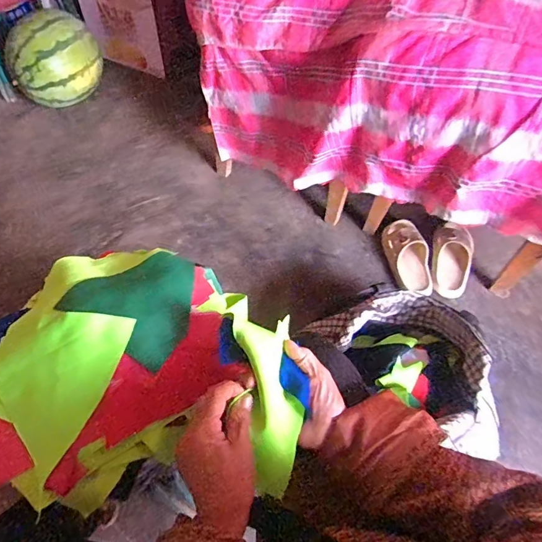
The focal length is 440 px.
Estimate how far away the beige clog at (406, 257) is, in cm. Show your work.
Edge pixels: (398, 220), (426, 295)
Actual size ≈ 20.4 cm
Size in the image = sqrt((426 - 398)^2 + (295 - 220)^2) = 80 px
Depth = focal length * actual size / size in the image = 440 * 20.4 / 80 = 112.2 cm
